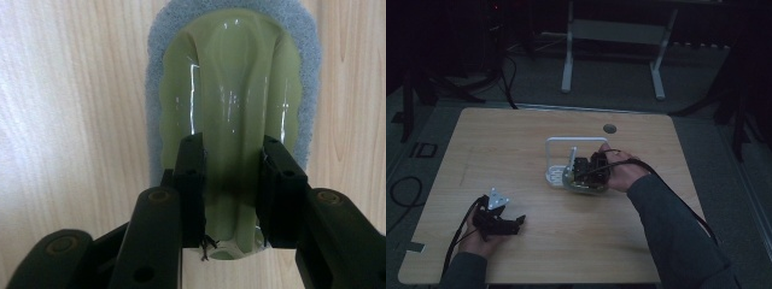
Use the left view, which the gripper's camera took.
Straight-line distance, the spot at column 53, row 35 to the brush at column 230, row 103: 131 millimeters.
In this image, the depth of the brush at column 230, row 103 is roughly 91 millimeters.
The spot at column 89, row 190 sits 187 millimeters from the camera.
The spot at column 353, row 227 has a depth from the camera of 59 millimeters.
